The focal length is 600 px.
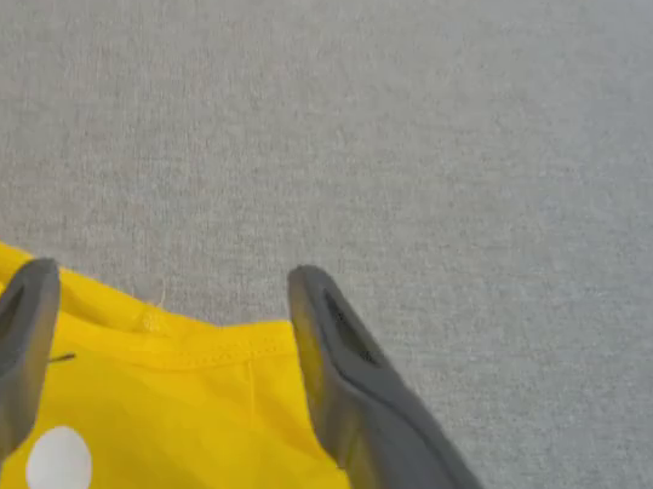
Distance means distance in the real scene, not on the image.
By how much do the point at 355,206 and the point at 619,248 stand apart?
0.105m

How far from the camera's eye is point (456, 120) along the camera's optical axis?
288mm

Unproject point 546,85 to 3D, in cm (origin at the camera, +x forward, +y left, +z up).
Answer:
(32.1, -10.2, 7.7)

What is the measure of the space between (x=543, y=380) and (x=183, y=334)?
122mm

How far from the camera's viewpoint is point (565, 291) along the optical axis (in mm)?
252

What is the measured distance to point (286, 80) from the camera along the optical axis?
0.903 ft

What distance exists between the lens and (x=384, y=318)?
0.727 feet

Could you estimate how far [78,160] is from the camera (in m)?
0.220

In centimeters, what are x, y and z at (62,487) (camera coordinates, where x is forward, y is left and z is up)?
(14.8, 6.8, -6.5)

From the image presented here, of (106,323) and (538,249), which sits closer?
(106,323)

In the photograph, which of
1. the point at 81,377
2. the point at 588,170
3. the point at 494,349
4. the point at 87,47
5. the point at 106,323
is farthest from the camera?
the point at 588,170

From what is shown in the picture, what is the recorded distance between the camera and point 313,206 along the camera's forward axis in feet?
0.782

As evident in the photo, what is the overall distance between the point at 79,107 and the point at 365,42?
0.145m

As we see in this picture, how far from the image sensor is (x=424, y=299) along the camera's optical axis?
23.0 cm

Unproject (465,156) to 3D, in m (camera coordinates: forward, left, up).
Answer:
(0.276, -0.056, 0.037)

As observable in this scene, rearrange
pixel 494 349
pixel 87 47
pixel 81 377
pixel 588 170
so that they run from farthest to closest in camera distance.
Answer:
pixel 588 170 → pixel 87 47 → pixel 494 349 → pixel 81 377

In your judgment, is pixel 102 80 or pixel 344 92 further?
pixel 344 92

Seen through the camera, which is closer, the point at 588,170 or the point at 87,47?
the point at 87,47

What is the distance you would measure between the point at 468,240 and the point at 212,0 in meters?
0.170

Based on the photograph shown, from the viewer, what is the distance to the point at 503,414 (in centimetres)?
21.7

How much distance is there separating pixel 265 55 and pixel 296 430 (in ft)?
0.584

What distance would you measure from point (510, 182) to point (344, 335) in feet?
0.639

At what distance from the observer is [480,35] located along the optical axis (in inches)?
13.09
